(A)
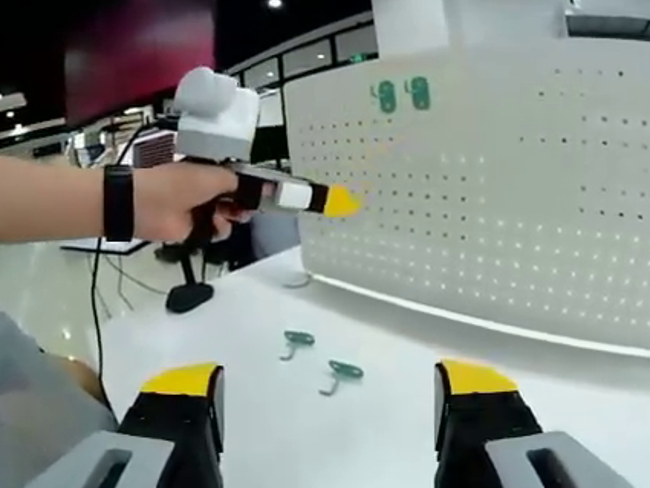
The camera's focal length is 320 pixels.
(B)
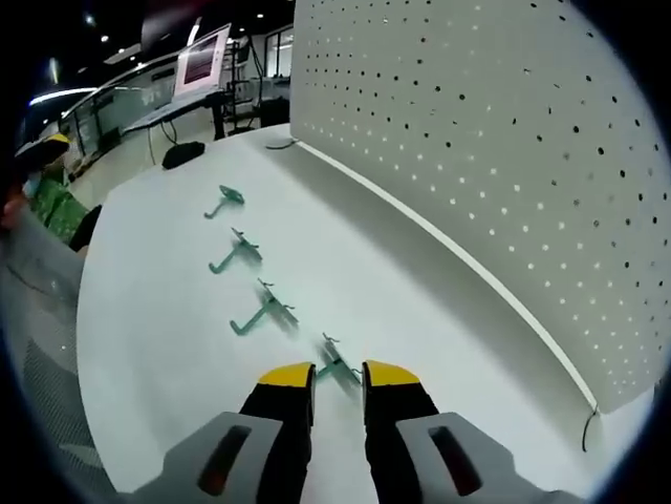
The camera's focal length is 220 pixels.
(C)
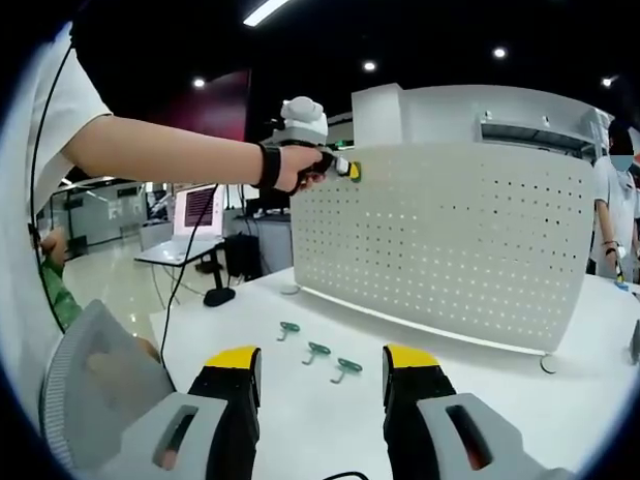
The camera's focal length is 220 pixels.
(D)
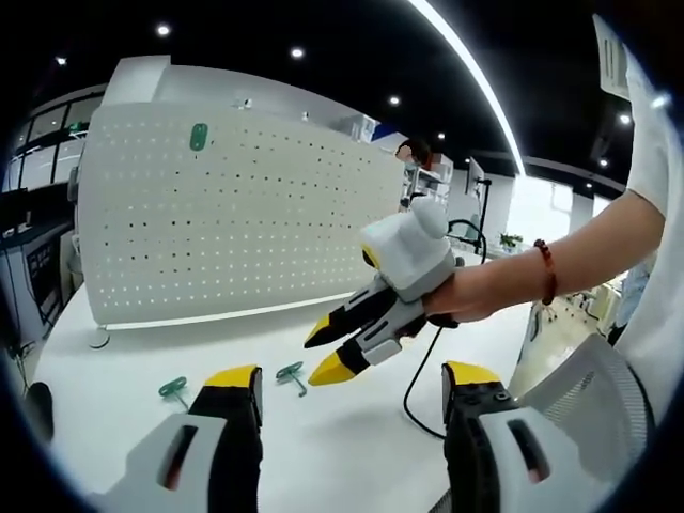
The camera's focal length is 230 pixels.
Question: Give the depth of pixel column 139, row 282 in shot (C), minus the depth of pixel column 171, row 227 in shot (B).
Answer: 2.204 m

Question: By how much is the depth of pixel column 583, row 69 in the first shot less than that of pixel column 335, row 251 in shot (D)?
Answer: 0.279 m

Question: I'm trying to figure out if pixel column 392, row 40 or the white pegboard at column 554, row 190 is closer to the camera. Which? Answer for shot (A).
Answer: The white pegboard at column 554, row 190

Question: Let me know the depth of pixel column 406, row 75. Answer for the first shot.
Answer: 0.372 m

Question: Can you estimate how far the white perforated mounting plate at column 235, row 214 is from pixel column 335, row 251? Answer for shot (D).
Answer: 0.237 m

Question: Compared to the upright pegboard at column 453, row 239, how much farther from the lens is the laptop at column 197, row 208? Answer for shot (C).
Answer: 0.487 m

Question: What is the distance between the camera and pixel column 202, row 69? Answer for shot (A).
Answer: 0.216 m

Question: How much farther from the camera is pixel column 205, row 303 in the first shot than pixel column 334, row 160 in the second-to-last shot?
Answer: 0.216 m

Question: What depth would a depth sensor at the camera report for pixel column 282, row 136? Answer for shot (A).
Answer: 2.986 m

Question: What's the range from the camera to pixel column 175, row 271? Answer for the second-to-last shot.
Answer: 2.810 m

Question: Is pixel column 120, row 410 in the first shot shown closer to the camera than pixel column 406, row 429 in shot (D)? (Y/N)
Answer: N

